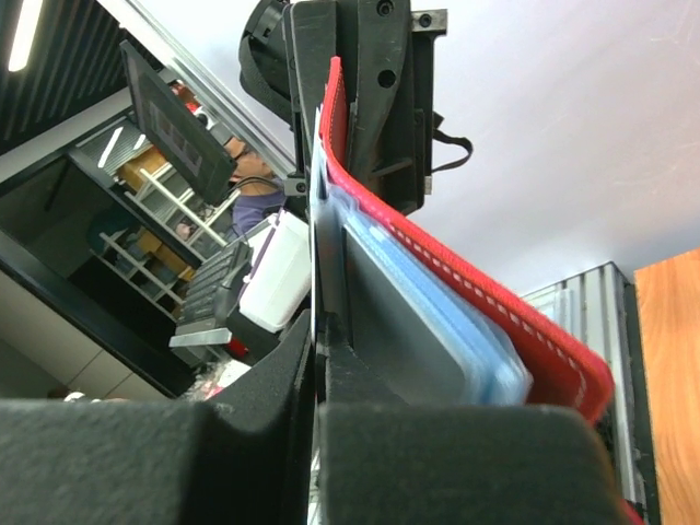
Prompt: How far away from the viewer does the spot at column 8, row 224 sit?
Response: 382.9 cm.

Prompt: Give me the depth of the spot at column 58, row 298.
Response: 368.8 cm.

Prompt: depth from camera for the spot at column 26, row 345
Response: 382.2 cm.

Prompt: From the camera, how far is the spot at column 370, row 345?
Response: 13.5 cm.

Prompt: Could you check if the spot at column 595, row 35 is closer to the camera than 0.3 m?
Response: No.

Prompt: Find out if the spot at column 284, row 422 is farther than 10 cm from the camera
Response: No.

